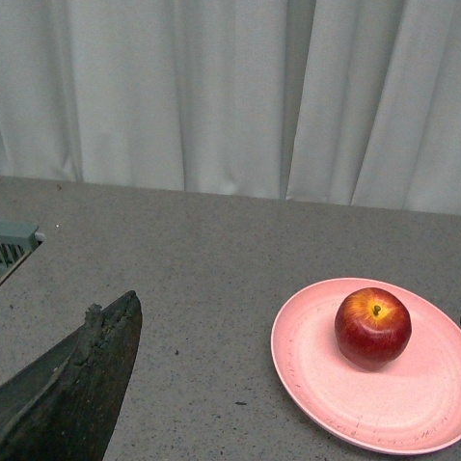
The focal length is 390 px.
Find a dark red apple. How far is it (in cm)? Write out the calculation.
Location: (372, 325)
Endpoints: (344, 300), (399, 355)
Span in pixels = √((399 - 344)² + (355 - 300)²) = 78 px
Physical span ≈ 7.8 cm
Distance = focal length × physical span / span in pixels = 390 × 7.8 / 78 = 39.0 cm
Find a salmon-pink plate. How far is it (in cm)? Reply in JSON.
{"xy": [327, 383], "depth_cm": 40.5}
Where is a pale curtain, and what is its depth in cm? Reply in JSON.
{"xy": [244, 94], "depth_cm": 64.9}
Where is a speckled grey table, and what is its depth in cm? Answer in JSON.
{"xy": [176, 249], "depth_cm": 59.8}
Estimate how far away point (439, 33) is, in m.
0.58
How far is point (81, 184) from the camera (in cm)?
75.5
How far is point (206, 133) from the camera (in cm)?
70.2
